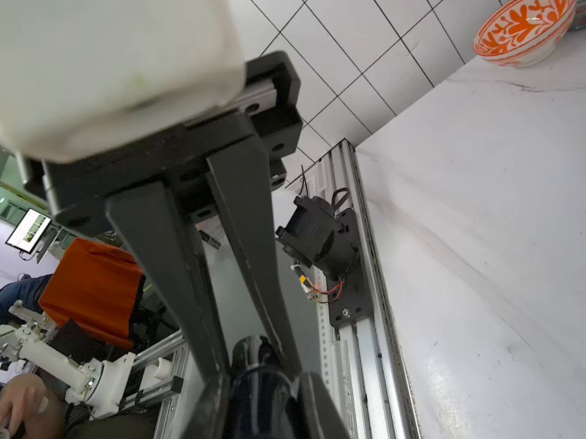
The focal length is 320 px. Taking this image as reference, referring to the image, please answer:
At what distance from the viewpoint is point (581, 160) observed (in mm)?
375

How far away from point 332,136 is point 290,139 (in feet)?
2.013

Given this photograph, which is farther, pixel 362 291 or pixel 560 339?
pixel 362 291

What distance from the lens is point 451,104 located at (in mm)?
559

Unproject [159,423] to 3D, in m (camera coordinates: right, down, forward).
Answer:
(-0.308, 0.432, 0.708)

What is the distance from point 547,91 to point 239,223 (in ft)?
1.681

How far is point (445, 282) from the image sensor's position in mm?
414

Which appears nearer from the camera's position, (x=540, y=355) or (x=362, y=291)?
(x=540, y=355)

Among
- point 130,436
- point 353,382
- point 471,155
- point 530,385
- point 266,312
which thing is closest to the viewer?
point 266,312

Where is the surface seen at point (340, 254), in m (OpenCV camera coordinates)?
(0.071, 0.050, 0.508)

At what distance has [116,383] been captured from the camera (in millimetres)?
838

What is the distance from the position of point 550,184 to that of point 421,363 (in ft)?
0.784

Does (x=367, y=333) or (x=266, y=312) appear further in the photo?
(x=367, y=333)

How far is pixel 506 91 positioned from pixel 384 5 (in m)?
0.240

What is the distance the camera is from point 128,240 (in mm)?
97

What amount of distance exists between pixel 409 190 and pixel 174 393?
0.638 metres

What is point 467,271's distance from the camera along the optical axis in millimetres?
402

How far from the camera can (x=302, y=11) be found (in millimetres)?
560

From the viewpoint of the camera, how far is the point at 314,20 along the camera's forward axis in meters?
0.569

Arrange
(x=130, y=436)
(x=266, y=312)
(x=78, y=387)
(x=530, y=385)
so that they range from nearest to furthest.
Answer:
(x=266, y=312) → (x=530, y=385) → (x=130, y=436) → (x=78, y=387)

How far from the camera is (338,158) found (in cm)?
71.1

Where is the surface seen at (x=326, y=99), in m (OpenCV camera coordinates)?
(0.066, -0.236, 0.670)

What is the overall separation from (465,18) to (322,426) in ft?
2.266
